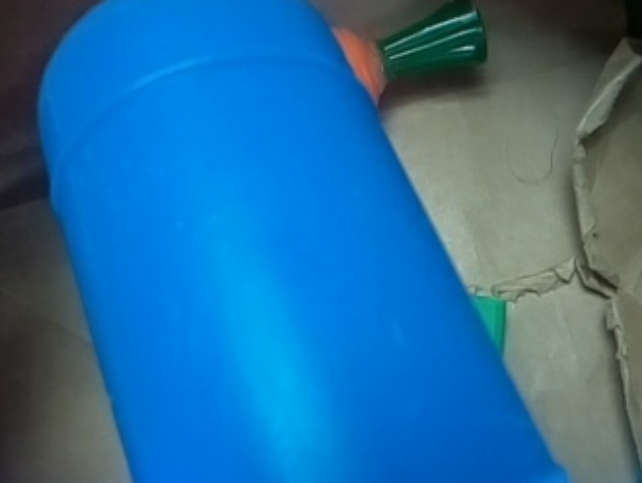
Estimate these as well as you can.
<question>Let me check the distance from the blue bottle near (306, 390) to point (518, 84).</question>
<answer>0.159 m.</answer>
<question>Between point (460, 462) and point (30, 322), how much farther out is the latter?</question>
<answer>0.123 m.</answer>
<question>How far is it from point (495, 158) over to point (37, 158)?</question>
<answer>0.139 m.</answer>
<question>How much is the distance from point (30, 322) to point (265, 443)?</question>
<answer>0.145 m.</answer>
<question>depth of the blue bottle near (306, 390)</question>
<answer>0.074 m.</answer>
<question>the depth at point (518, 84)?</question>
<answer>0.203 m.</answer>
<question>distance from camera to point (265, 443)?</question>
<answer>0.072 m.</answer>
